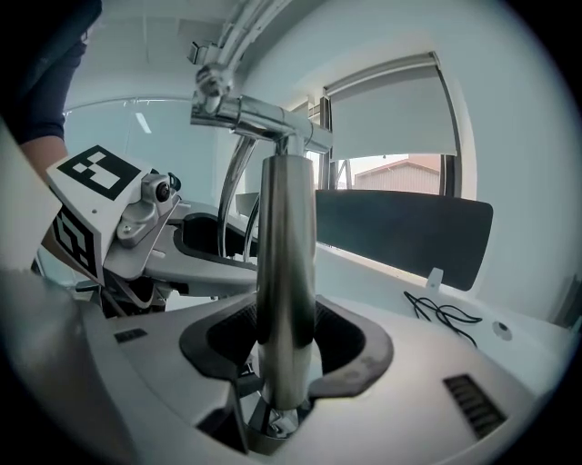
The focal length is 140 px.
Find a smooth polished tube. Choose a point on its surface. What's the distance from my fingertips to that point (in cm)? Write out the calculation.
Where the fingertips would meet: pixel (281, 294), depth ~ 10.7 cm
Smooth polished tube: pixel (285, 281), depth ~ 6.3 cm
Ahead = object depth - fingertip depth = 6.3 - 10.7 = -4.4 cm
Right of the fingertips ~ 0.5 cm
Down from the fingertips ~ -2.8 cm
Total distance = sqrt(ahead**2 + right**2 + down**2) = sqrt((-4.4)**2 + 0.5**2 + (-2.8)**2) = 5.2 cm
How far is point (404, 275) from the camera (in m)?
0.358
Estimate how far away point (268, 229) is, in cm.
6.4
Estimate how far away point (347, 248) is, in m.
0.514
